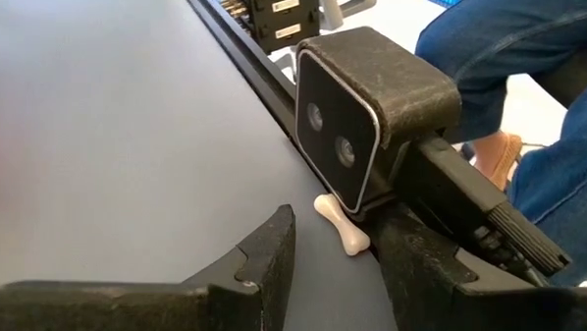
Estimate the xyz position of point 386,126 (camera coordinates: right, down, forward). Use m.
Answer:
(0.022, -0.009, 0.075)

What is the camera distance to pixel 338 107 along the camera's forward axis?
88 mm

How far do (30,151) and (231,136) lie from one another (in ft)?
0.330

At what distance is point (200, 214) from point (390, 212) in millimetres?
72

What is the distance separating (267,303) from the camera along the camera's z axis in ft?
0.216

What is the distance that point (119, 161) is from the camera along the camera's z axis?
5.91 inches

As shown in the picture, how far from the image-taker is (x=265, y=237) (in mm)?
80

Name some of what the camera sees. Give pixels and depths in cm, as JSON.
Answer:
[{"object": "small white bone", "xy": [343, 227], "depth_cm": 10.7}]

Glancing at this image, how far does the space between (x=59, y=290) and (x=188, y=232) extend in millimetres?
86

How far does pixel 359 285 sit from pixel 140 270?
0.249 ft

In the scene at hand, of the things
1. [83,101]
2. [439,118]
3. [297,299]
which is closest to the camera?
[439,118]

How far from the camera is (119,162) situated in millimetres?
150

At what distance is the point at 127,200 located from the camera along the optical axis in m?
0.134

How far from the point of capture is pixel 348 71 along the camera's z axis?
8.3 centimetres

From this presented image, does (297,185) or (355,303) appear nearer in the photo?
(355,303)

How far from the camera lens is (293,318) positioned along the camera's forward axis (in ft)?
0.315

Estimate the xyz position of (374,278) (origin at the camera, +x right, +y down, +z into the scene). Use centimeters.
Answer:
(2.6, 3.6, 10.1)

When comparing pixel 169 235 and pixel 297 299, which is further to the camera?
pixel 169 235
